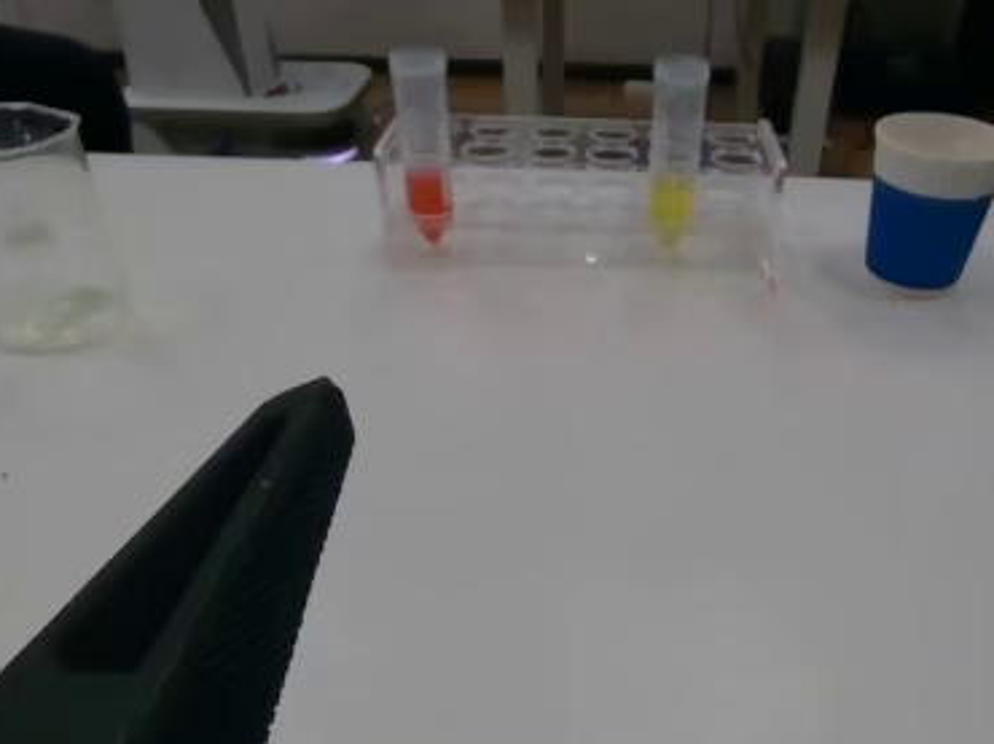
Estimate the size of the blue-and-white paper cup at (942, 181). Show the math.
True size ≈ 10.6 cm
Edges: (934, 292), (948, 115)
Size in pixels = √((948 − 934)² + (292 − 115)²) = 178 px
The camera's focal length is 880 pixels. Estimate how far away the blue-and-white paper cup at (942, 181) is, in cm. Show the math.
Distance from the camera = focal length × true size / size in pixels = 880 × 10.6 / 178 = 52.4 cm
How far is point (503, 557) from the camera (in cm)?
35.6
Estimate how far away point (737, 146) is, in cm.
54.5
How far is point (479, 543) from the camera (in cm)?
36.1
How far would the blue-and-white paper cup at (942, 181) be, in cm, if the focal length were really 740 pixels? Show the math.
Distance from the camera = focal length × true size / size in pixels = 740 × 10.6 / 178 = 44.1 cm
